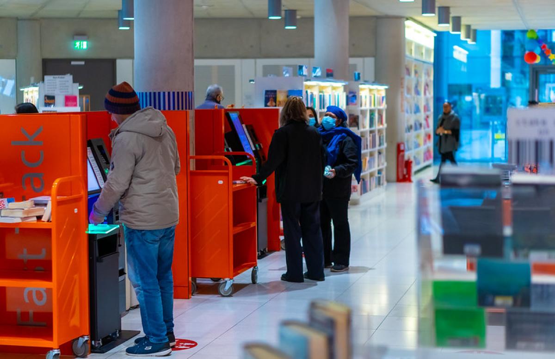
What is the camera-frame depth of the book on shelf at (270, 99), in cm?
1100.8
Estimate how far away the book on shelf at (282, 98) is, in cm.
1100.8
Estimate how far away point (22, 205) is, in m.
4.75
